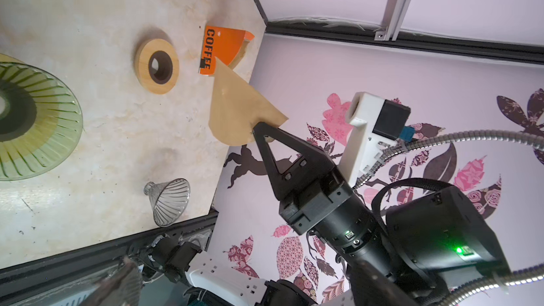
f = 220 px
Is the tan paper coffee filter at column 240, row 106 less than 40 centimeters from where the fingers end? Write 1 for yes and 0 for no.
1

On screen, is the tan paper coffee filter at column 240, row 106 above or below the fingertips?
above

